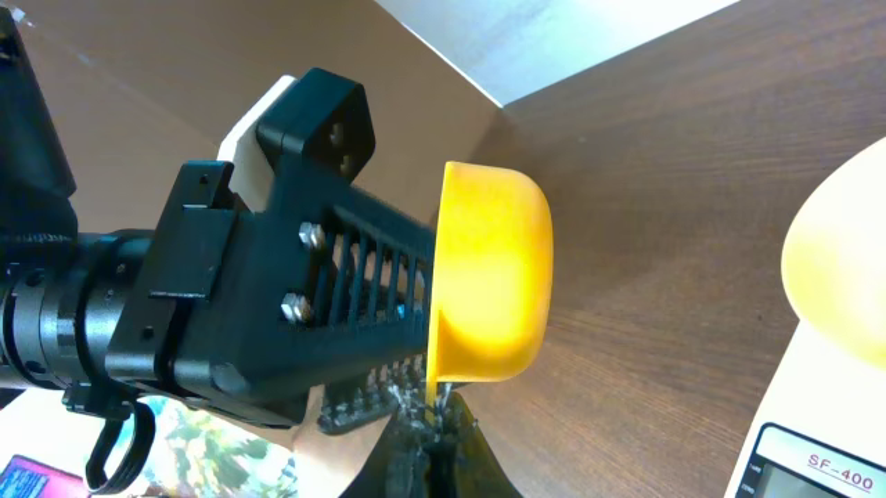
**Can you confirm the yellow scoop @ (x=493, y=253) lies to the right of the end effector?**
Yes

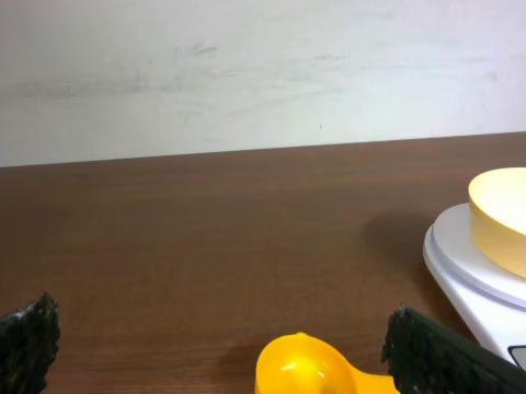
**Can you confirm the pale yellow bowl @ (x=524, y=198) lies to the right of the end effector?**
Yes

